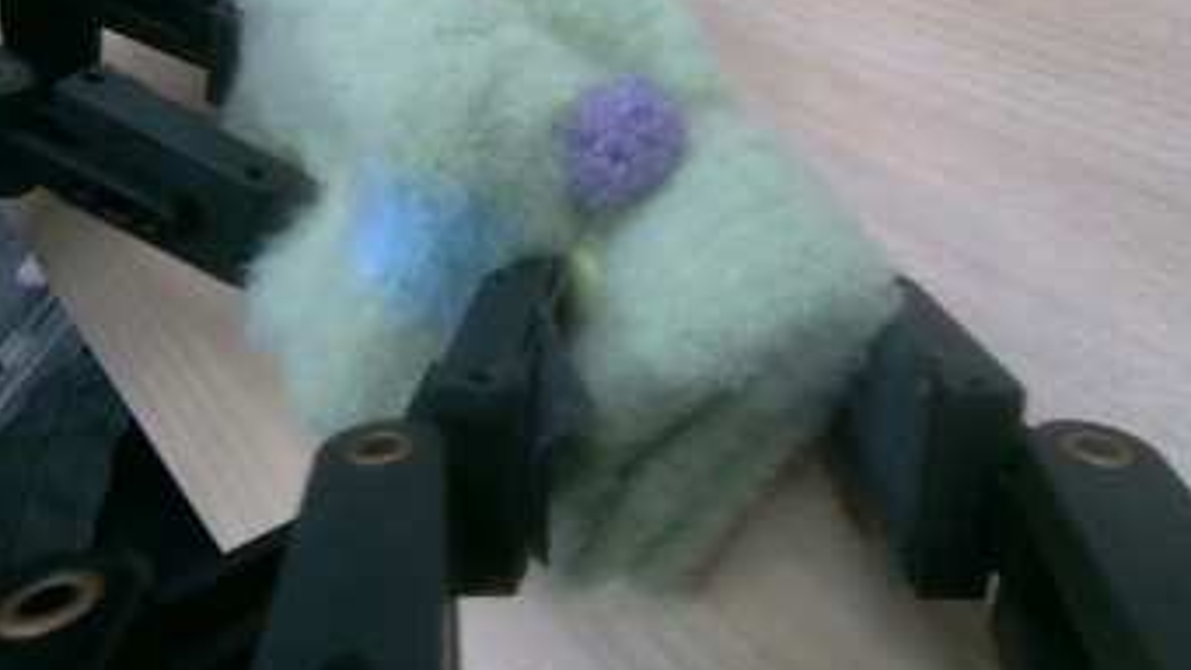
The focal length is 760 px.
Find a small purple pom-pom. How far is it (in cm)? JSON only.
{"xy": [623, 127], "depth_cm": 9.0}
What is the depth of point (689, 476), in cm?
8.7
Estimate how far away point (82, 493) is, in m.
0.263
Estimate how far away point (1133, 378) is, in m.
0.097
